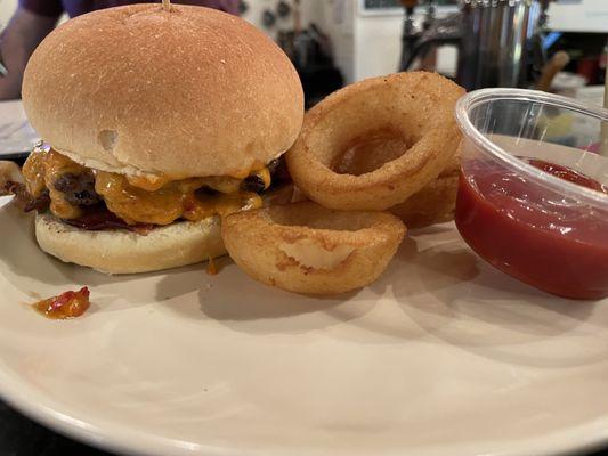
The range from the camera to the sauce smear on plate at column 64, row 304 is 32.3 centimeters.
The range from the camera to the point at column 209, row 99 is 33.3 centimeters.
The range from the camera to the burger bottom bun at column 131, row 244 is 34.8 centimeters.
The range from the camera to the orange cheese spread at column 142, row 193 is 34.3 centimeters.
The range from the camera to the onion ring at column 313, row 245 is 31.6 centimeters.
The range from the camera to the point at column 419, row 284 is 34.5 centimeters.
